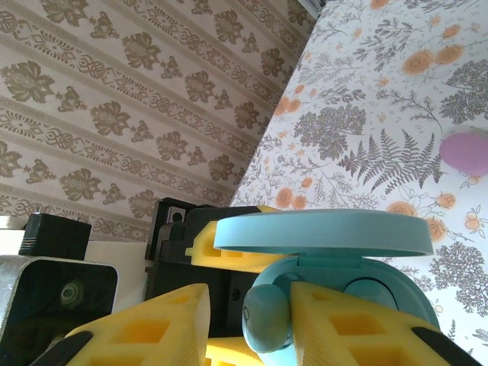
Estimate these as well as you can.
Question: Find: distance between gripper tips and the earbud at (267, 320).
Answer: 1.0 cm

